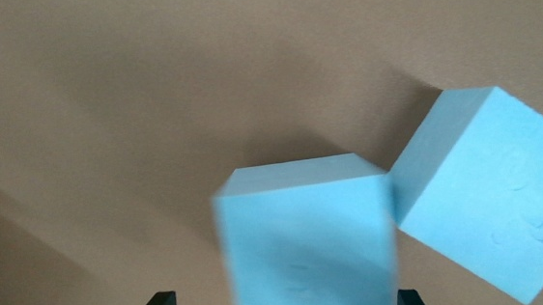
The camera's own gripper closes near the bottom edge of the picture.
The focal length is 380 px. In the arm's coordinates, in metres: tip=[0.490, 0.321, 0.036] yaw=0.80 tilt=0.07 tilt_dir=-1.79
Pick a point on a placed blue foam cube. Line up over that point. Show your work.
Placed blue foam cube: at (305, 226)
Spot straight below the gripper: (286, 296)
Error right in the image ~ 0.010 m
Error up in the image ~ 0.038 m
Image right, in the arm's axes = (cos(yaw), sin(yaw)) = (cos(0.80), sin(0.80)) = (0.697, 0.717)
Image up, in the arm's axes = (-sin(yaw), cos(yaw)) = (-0.717, 0.697)
Move = error right * image right + error up * image up = 0.010 * (0.697, 0.717) + 0.038 * (-0.717, 0.697) = (-0.020, 0.034) m
New position = tip + move = (0.490, 0.321) + (-0.020, 0.034) = (0.470, 0.355) m
Length of the move = sqrt((-0.020)**2 + 0.034**2) = 0.039 m
Lined up before moving (within 0.02 m)? 0.039 >= 0.02, so no
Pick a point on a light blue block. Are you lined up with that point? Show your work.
Light blue block: at (497, 187)
Spot straight below the gripper: (286, 296)
Error right in the image ~ 0.079 m
Error up in the image ~ 0.052 m
Image right, in the arm's axes = (cos(yaw), sin(yaw)) = (cos(0.80), sin(0.80)) = (0.697, 0.717)
Image up, in the arm's axes = (-sin(yaw), cos(yaw)) = (-0.717, 0.697)
Move = error right * image right + error up * image up = 0.079 * (0.697, 0.717) + 0.052 * (-0.717, 0.697) = (0.018, 0.093) m
New position = tip + move = (0.490, 0.321) + (0.018, 0.093) = (0.508, 0.414) m
Length of the move = sqrt(0.018**2 + 0.093**2) = 0.095 m
Lined up (within 0.02 m)? 0.095 >= 0.02, so no
